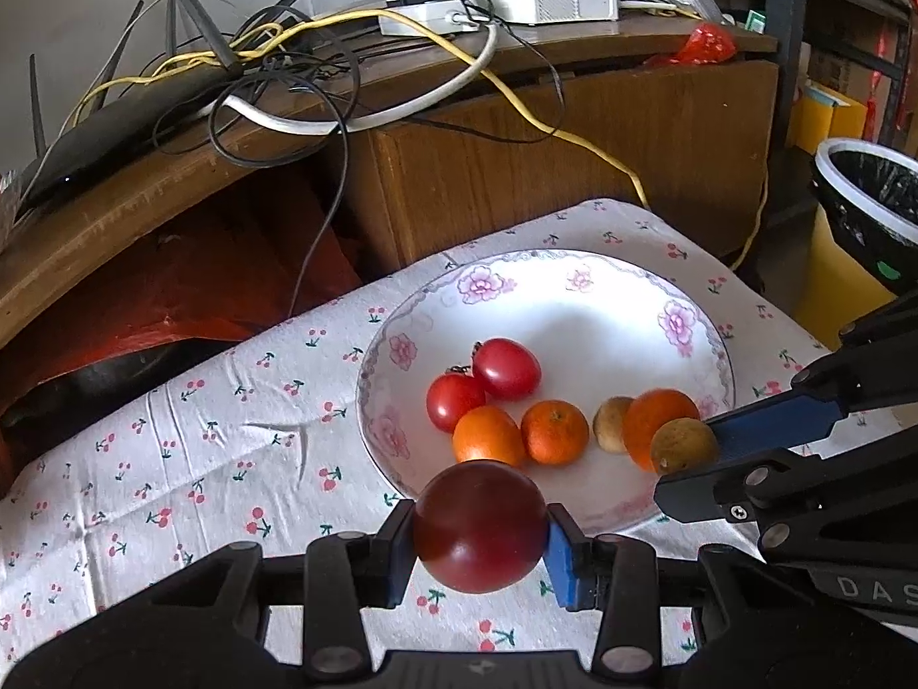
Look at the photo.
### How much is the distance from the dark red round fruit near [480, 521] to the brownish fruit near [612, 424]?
0.104 m

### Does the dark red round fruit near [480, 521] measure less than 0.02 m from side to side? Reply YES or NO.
NO

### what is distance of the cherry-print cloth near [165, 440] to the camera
0.262 m

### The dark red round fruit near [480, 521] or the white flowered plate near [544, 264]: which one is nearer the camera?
the dark red round fruit

